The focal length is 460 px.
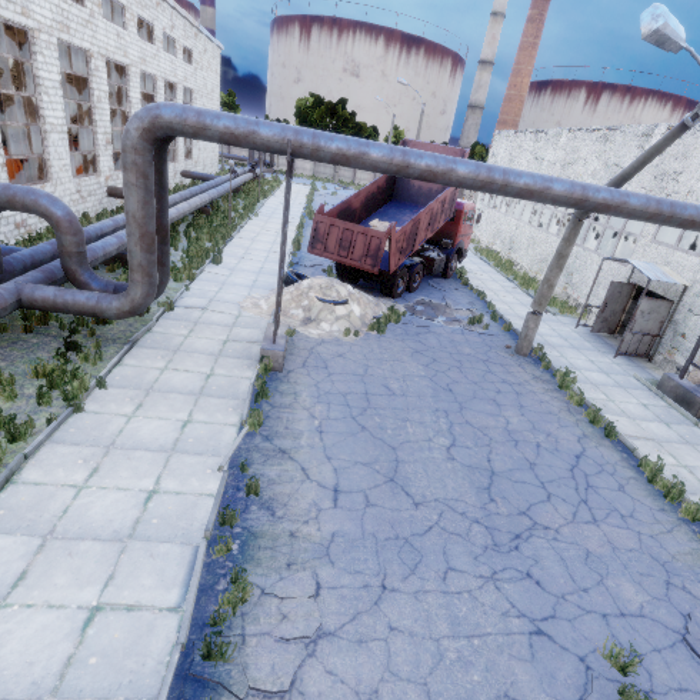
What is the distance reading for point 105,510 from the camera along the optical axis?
6.66 metres

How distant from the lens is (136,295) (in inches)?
416

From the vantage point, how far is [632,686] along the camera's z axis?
494cm

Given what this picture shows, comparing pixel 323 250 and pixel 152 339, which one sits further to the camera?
pixel 323 250

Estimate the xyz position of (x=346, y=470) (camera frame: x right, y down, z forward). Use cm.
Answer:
(-5, 222, 824)

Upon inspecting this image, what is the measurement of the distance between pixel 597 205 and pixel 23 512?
1210 centimetres

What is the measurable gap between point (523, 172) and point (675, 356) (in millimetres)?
10127

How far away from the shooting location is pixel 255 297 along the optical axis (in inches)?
629

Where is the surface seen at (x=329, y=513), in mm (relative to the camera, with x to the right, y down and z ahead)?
(-321, 2634, 7193)

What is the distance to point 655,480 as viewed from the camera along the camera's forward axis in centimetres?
916

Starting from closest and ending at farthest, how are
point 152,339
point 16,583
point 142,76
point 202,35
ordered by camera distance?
1. point 16,583
2. point 152,339
3. point 142,76
4. point 202,35

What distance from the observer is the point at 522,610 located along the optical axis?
19.6ft

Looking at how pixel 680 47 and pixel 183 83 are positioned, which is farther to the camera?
pixel 183 83

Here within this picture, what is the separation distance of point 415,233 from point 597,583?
13546 millimetres

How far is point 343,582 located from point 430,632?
1.29 m

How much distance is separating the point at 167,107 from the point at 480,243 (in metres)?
30.0

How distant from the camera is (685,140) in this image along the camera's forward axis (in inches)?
649

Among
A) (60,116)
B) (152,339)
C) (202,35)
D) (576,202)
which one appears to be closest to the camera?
(576,202)

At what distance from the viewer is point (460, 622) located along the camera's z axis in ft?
18.7

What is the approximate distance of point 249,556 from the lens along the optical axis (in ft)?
20.5

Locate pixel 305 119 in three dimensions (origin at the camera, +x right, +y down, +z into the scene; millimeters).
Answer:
(-5936, -31139, 64676)

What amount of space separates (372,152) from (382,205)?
11.5m

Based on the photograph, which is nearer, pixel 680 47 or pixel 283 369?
pixel 680 47
